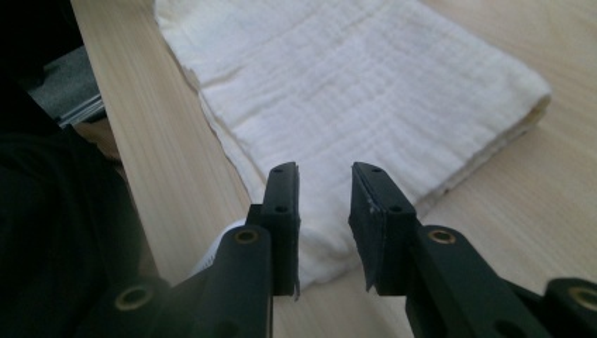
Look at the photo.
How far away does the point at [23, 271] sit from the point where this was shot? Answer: Approx. 7.6 inches
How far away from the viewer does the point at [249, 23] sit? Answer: Approx. 8.8 inches
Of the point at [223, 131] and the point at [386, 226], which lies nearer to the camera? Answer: The point at [386, 226]
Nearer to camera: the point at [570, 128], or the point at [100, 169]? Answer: The point at [570, 128]
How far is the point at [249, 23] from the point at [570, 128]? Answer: Approx. 7.9 inches
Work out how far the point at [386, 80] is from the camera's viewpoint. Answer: Approx. 6.7 inches
